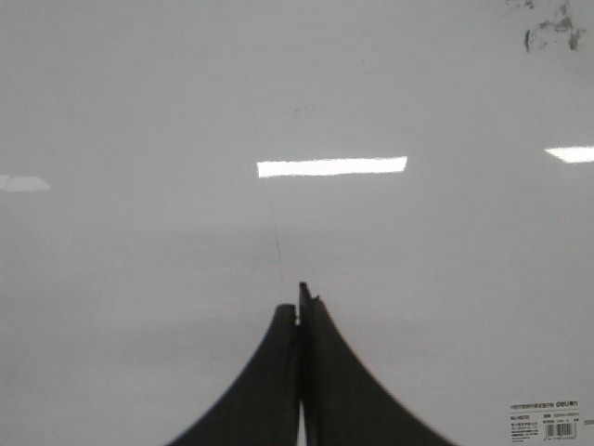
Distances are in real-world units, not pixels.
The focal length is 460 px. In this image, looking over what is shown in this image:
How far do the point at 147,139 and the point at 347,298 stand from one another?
6.78 inches

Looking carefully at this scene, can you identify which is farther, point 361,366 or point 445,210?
point 445,210

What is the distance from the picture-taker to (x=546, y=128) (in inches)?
12.15

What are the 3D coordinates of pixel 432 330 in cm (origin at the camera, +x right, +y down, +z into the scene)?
(9.0, 7.7, 29.9)

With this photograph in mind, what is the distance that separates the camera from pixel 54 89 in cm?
32.0

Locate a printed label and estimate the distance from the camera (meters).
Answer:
(545, 423), 0.295 meters

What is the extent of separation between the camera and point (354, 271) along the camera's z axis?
30.0 centimetres

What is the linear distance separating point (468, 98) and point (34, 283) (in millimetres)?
315

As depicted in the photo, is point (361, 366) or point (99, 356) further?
point (99, 356)

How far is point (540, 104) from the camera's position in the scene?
31.0 centimetres

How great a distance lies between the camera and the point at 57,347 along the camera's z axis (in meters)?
0.302

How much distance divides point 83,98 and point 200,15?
0.324 feet

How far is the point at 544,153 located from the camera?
307mm

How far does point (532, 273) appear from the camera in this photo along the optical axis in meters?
0.300

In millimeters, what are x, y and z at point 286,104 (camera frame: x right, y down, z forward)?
(-5, -73, 311)

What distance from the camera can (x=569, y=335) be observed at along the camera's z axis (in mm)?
298

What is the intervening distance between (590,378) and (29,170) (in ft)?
1.303

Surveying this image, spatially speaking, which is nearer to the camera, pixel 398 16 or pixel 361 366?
pixel 361 366
